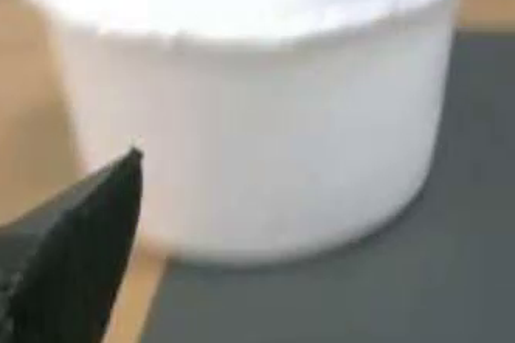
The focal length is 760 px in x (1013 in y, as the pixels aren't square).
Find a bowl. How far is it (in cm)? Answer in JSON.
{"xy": [247, 56], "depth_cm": 30.5}
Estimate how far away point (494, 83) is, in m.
0.539
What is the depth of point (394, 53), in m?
0.339
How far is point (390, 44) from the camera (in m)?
0.334
